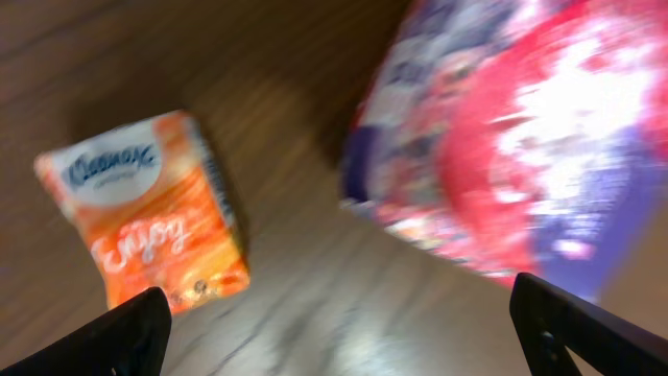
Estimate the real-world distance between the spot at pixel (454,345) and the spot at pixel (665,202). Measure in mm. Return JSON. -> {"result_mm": 166}
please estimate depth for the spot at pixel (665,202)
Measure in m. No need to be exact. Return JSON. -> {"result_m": 0.22}
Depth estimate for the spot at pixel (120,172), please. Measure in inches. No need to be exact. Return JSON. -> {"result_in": 5}
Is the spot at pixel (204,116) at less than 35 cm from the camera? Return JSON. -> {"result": true}
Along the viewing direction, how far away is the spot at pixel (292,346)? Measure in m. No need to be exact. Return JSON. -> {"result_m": 0.18}
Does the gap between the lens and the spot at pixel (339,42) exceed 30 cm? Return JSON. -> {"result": false}
